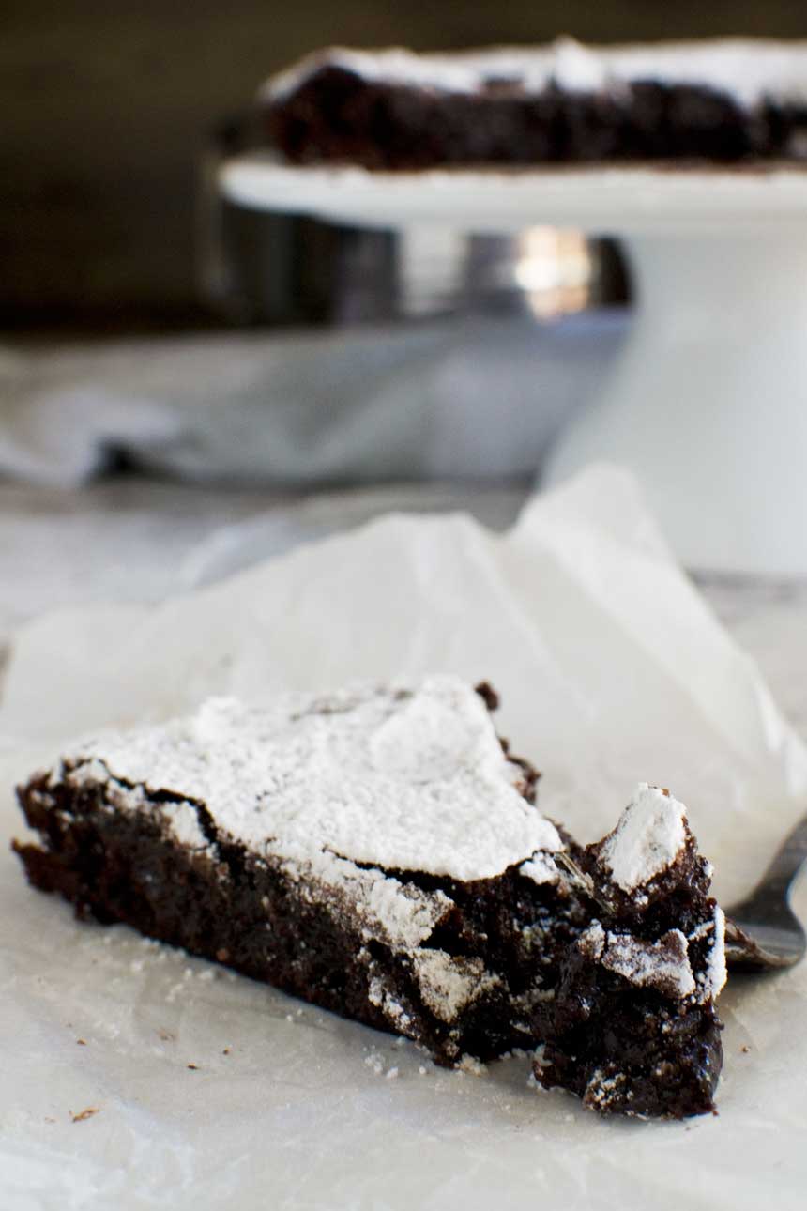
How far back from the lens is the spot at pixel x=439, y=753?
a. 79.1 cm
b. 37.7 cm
b
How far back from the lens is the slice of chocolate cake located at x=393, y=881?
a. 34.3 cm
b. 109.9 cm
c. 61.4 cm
a
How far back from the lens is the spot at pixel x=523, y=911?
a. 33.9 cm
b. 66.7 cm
a
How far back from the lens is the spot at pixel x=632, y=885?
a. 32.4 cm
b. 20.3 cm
a
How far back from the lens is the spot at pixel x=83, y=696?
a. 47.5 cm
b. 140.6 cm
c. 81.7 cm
a
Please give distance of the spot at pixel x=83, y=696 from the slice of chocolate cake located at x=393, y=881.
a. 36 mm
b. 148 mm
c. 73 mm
b
